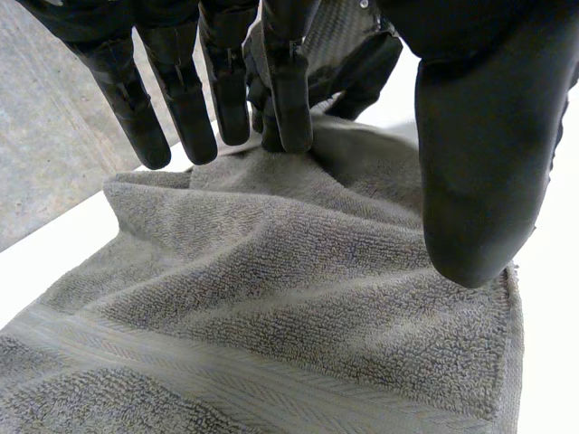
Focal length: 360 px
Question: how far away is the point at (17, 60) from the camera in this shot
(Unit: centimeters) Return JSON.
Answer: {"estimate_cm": 55.9}

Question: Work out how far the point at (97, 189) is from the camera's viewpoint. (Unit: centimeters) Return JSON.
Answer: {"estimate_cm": 66.3}

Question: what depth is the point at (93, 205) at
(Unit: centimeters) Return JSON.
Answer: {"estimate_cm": 61.9}

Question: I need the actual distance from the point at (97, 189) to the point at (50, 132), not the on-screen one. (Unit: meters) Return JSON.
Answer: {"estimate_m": 0.121}

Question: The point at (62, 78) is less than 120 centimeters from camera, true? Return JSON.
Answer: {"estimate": true}

